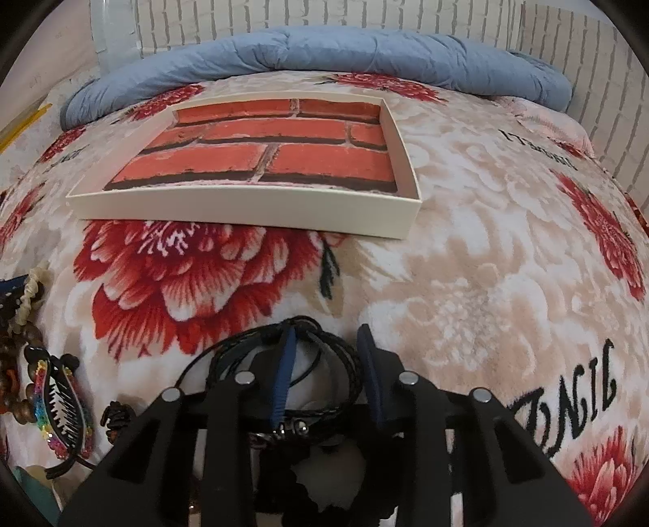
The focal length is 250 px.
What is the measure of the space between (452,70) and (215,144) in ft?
2.233

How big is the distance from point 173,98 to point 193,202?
21.86 inches

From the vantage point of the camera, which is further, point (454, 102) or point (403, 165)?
point (454, 102)

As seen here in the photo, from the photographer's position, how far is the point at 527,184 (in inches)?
8.80

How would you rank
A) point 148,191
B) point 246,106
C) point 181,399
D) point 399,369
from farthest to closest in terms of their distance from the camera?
1. point 246,106
2. point 148,191
3. point 399,369
4. point 181,399

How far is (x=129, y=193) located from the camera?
140mm

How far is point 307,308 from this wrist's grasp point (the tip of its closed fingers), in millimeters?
18

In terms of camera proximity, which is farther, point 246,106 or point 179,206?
point 246,106

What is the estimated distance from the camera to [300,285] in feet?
0.472

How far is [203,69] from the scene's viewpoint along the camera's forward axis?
19.23 inches

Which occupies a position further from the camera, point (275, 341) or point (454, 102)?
point (454, 102)

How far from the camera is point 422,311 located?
0.438 ft

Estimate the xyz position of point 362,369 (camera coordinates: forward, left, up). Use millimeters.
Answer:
(100, -16, -44)

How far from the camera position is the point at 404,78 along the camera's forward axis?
0.532m

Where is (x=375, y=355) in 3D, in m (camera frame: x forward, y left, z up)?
(0.092, -0.019, -0.035)

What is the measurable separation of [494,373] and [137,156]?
0.421 meters

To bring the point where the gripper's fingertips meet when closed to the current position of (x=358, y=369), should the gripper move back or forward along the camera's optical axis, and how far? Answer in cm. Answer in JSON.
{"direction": "back", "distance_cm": 2.1}

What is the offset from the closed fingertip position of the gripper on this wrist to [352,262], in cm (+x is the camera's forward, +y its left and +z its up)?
(2.6, -1.6, 3.9)

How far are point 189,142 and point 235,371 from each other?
0.275 m

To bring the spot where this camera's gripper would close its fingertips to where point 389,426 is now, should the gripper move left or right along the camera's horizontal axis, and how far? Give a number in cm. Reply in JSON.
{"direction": "right", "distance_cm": 1.8}

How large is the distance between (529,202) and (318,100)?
29.3 cm

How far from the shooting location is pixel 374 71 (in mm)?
524

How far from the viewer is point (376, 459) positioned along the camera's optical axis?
81mm

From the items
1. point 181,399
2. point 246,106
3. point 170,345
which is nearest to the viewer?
point 181,399

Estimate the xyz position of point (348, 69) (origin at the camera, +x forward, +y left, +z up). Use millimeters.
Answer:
(523, -62, 535)

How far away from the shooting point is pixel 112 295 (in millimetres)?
127

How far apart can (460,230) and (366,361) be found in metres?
0.133
